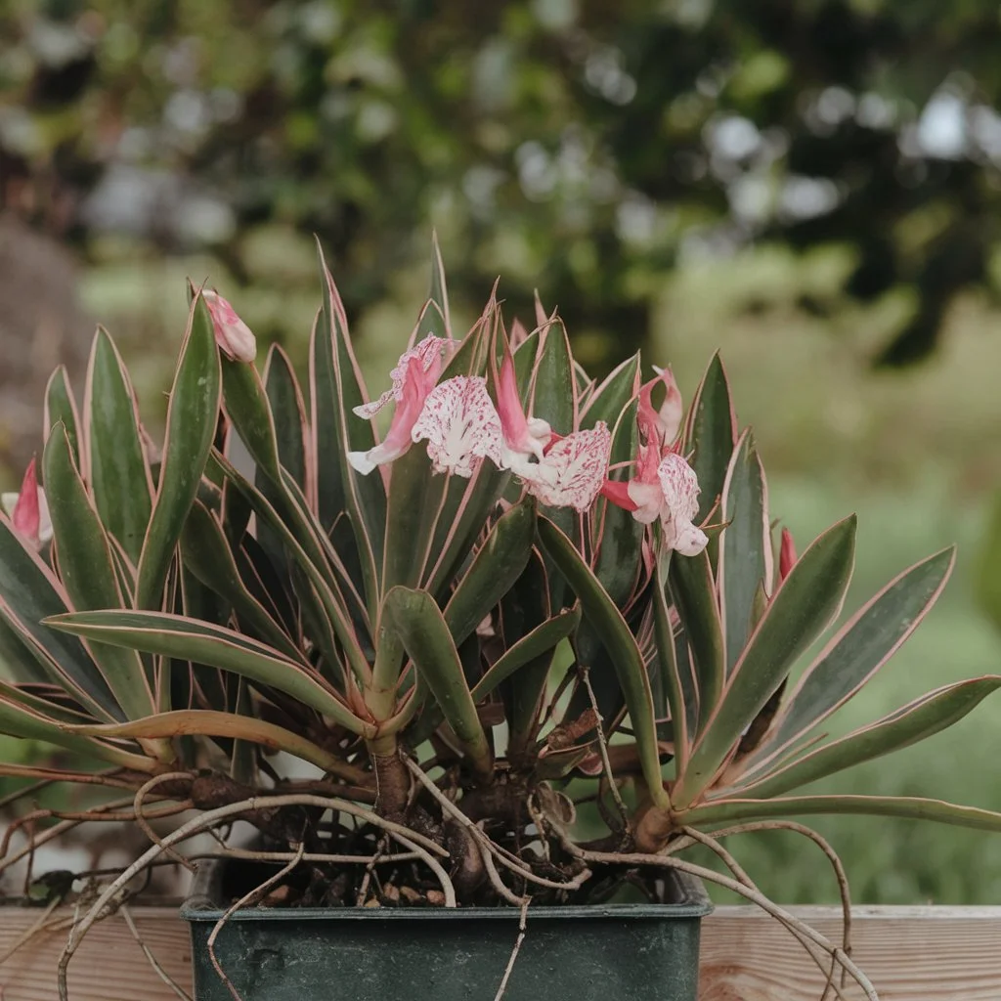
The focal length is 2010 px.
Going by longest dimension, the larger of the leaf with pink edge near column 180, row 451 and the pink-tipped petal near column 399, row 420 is the leaf with pink edge.
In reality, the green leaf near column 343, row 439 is 0.019 metres wide.
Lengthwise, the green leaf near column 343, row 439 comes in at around 0.121 metres.
